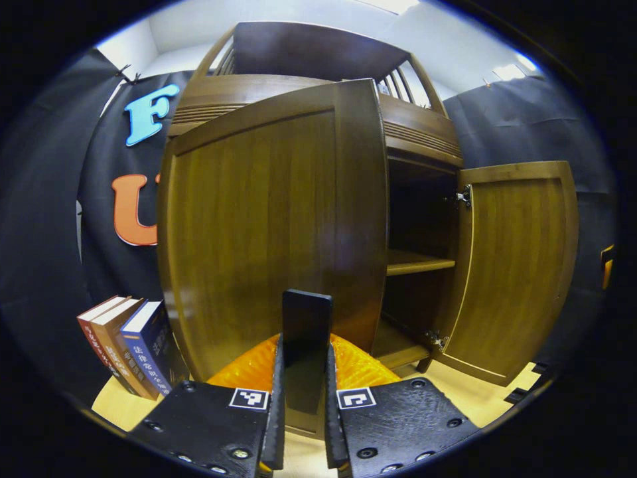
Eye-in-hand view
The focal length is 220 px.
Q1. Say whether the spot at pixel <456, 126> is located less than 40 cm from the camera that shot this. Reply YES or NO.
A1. NO

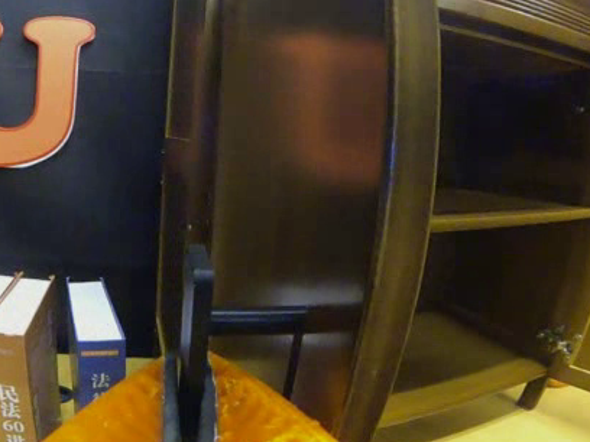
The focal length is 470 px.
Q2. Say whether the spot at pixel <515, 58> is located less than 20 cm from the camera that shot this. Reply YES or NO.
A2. NO

